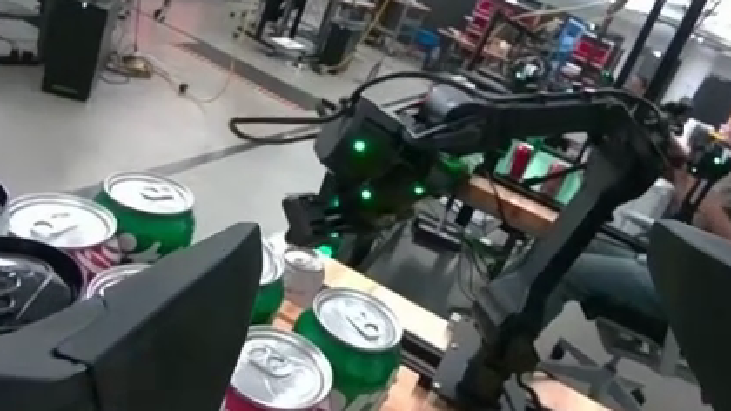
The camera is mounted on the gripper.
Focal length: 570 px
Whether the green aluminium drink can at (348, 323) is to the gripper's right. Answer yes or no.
no
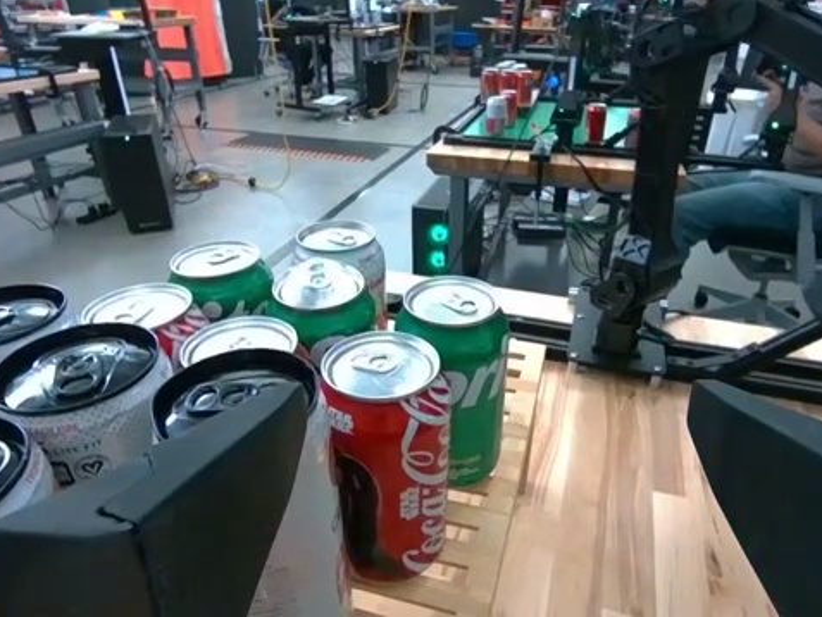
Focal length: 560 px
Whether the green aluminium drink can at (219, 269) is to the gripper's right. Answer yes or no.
no
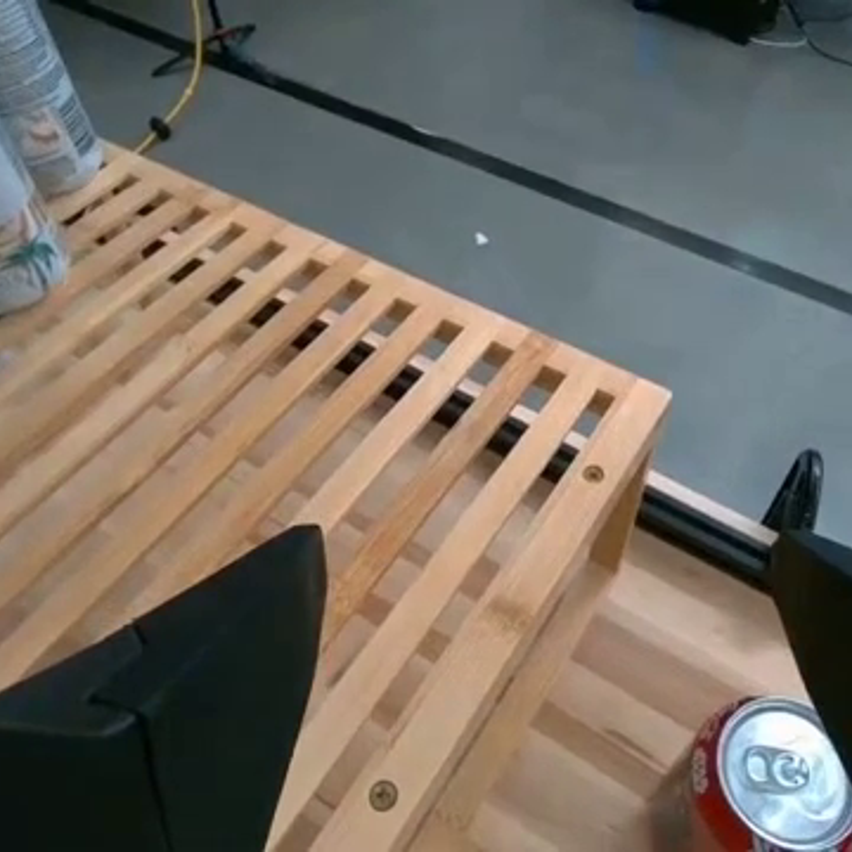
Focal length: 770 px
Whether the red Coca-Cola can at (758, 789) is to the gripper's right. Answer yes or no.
yes
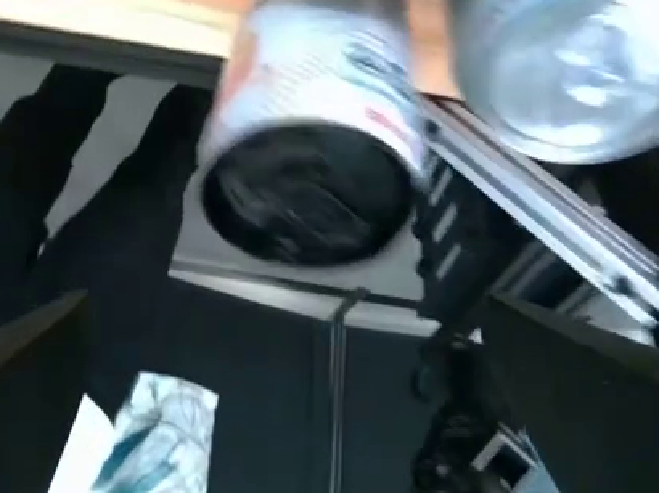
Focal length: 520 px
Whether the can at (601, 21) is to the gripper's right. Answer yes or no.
yes
